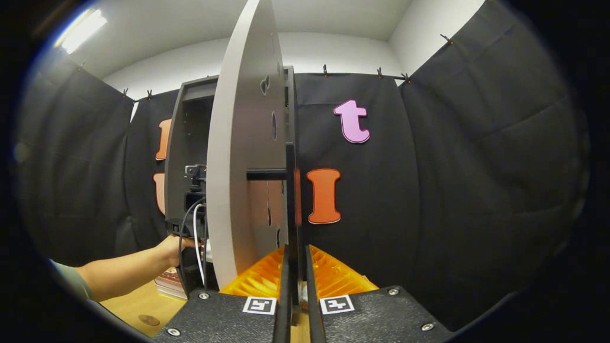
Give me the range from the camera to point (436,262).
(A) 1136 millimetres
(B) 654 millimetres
B
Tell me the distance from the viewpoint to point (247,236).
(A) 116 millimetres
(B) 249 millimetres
A
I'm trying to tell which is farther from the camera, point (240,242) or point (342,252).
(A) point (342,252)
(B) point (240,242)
A
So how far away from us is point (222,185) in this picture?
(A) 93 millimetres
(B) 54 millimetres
A
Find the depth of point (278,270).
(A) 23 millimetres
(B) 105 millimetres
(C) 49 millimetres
B
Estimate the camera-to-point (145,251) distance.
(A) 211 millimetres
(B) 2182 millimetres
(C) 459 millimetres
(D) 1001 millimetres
A
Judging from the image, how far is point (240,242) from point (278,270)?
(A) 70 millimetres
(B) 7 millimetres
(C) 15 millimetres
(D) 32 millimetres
D
